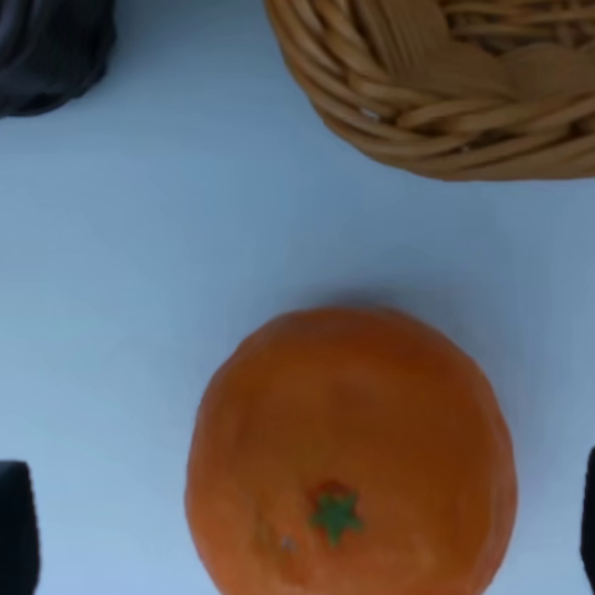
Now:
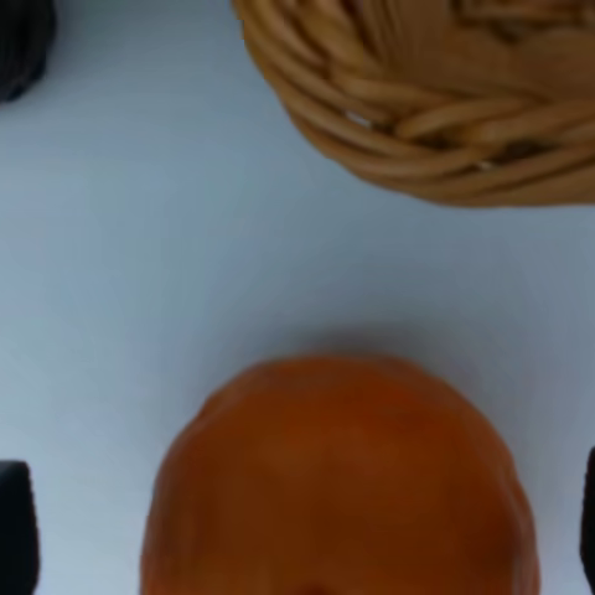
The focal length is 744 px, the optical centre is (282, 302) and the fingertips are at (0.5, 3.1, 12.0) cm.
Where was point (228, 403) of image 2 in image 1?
[258, 344]
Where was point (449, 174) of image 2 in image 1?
[437, 154]
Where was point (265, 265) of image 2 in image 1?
[289, 236]
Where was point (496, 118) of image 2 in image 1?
[473, 112]
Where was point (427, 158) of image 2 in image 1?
[420, 142]
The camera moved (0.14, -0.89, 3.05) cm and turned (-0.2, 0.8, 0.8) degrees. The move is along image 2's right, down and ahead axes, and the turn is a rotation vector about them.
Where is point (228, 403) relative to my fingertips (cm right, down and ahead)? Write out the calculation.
Match in image 1: (258, 344)
Lens distortion: small
Without the rotation = (258, 344) rotated by (0.2, -0.8, -0.8) degrees = (248, 342)
Parallax in y = 342 − 403 = -61 px
Pixels from centre = 342 − 302 = 40 px
Depth = (focal length × move down − pixels from centre × move ahead) ÷ parallax = (744 × (-0.89) − 40 × 3.05) ÷ (-61) = (-662.16 − 122) ÷ (-61) = -784.16 ÷ (-61) = 12.9 cm
Right of the camera = (x − centre x) × depth ÷ focal length = (228 − 282) × 12.9 ÷ 744 = -0.9 cm
Down from the camera = (y − centre y) × depth ÷ focal length = (403 − 302) × 12.9 ÷ 744 = 1.8 cm
From the fingertips = (right, down, depth) − fingertips = (-0.9, 1.8, 12.9) − (0.5, 3.1, 12.0) = (-1.4, -1.3, 0.9) cm
Is that point where the fingertips would close? maybe
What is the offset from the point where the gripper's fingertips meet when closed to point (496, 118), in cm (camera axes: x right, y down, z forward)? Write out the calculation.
Match in image 1: (473, 112)
Lens distortion: small
Without the rotation = (473, 112) rotated by (0.2, -0.8, -0.8) degrees = (459, 107)
Parallax in x = 459 − 496 = -37 px
Pixels from centre = 459 − 282 = 177 px
Depth = (focal length × move right − pixels from centre × move ahead) ÷ parallax = (744 × 0.14 − 177 × 3.05) ÷ (-37) = (104.16 − 539.85) ÷ (-37) = -435.69 ÷ (-37) = 11.8 cm
Right of the camera = (x − centre x) × depth ÷ focal length = (496 − 282) × 11.8 ÷ 744 = 3.4 cm
Down from the camera = (y − centre y) × depth ÷ focal length = (118 − 302) × 11.8 ÷ 744 = -2.9 cm
From the fingertips = (right, down, depth) − fingertips = (3.4, -2.9, 11.8) − (0.5, 3.1, 12.0) = (2.9, -6.0, -0.2) cm
Is that point where the fingertips would close? no
